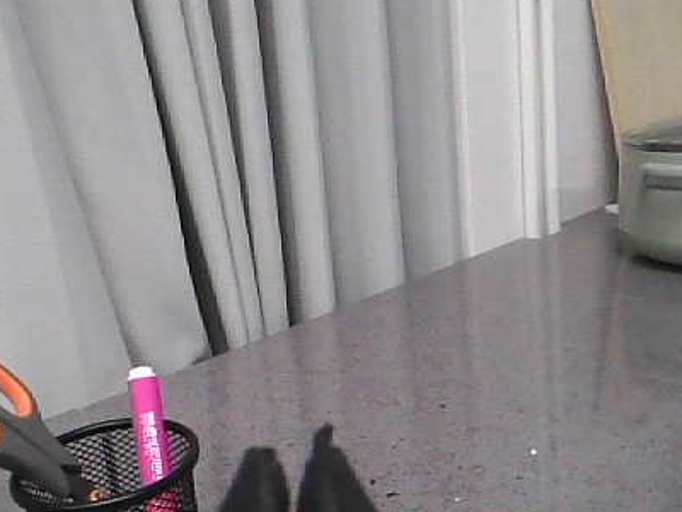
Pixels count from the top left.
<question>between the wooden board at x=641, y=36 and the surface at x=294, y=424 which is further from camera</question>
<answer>The wooden board at x=641, y=36.</answer>
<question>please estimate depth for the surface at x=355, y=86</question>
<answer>~0.94 m.</answer>
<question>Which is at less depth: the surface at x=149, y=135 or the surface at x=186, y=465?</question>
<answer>The surface at x=186, y=465.</answer>
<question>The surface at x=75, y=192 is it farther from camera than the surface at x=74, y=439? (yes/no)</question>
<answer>Yes.</answer>
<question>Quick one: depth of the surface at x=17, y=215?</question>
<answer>~0.65 m.</answer>
